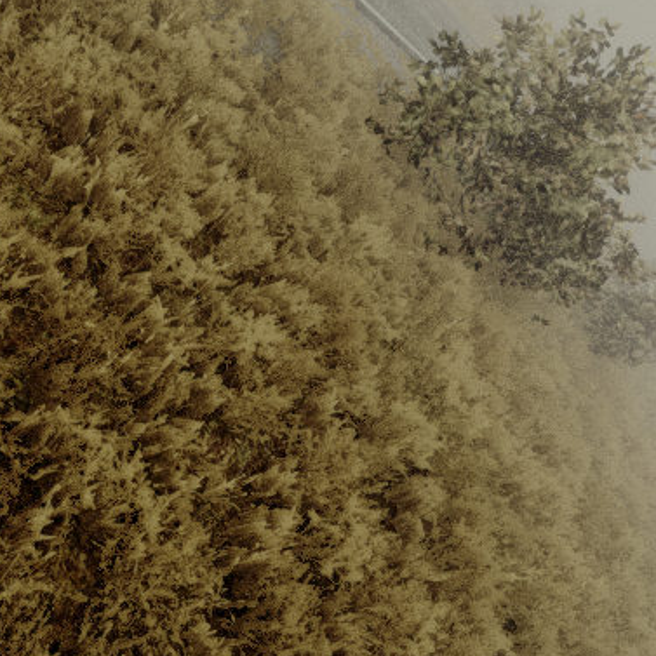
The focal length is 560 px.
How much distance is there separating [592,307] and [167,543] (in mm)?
13955

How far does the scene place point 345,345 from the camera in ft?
15.7

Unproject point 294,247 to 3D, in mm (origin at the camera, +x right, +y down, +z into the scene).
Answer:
(-348, -833, 5558)

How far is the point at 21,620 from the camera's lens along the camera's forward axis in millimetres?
2432

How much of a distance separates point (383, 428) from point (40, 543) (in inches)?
123

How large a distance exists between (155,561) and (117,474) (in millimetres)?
456

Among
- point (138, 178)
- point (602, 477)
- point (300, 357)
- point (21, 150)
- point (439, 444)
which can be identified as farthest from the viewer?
point (602, 477)

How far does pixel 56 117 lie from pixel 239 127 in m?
1.87

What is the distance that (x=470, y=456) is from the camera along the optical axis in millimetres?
5720

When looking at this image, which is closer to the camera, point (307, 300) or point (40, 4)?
point (40, 4)

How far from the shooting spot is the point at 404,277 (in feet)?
21.5

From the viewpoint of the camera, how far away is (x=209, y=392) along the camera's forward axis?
146 inches

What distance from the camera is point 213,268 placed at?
165 inches

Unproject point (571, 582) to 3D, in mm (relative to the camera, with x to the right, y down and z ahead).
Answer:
(2700, 2777, 7077)

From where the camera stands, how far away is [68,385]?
2.82 meters

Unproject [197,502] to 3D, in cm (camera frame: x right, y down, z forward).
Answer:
(-83, 105, 361)

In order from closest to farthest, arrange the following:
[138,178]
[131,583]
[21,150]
[131,583] → [21,150] → [138,178]

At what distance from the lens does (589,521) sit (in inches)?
334

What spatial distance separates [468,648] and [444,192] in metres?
6.29

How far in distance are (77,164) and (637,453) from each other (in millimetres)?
12422

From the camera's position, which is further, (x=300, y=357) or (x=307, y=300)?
(x=307, y=300)

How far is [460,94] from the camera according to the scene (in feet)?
23.1

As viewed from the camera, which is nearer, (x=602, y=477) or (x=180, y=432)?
(x=180, y=432)
